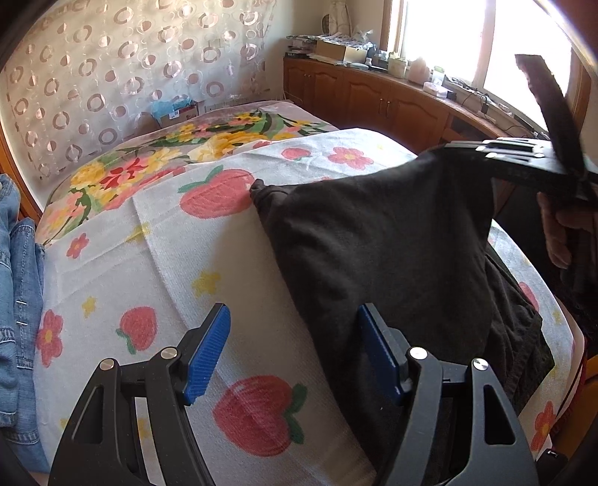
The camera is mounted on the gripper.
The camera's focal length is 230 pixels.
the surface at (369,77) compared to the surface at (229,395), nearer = surface at (229,395)
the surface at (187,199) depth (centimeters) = 20
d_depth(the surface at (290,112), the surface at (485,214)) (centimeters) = 89
